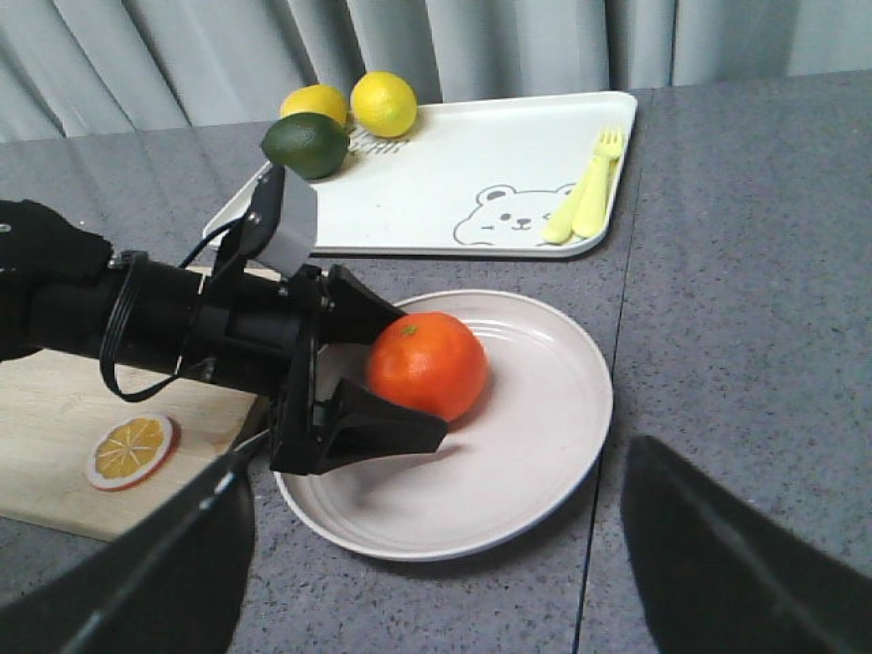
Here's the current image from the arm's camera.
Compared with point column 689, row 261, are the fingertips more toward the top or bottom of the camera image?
Bottom.
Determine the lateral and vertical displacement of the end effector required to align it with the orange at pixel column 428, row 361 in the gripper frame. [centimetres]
Left 0.7 centimetres, down 8.4 centimetres.
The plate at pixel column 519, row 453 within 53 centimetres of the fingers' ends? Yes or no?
Yes.
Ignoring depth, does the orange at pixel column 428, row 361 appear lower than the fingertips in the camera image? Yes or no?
No.
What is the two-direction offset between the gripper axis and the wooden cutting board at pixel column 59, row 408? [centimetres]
Left 26.7 centimetres, down 15.9 centimetres.
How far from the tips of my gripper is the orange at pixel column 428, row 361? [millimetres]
About 250 millimetres.
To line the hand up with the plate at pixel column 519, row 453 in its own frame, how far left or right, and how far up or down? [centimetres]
Right 4.4 centimetres, down 13.2 centimetres.
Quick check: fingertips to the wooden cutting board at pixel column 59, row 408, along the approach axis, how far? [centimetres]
About 32.1 centimetres.
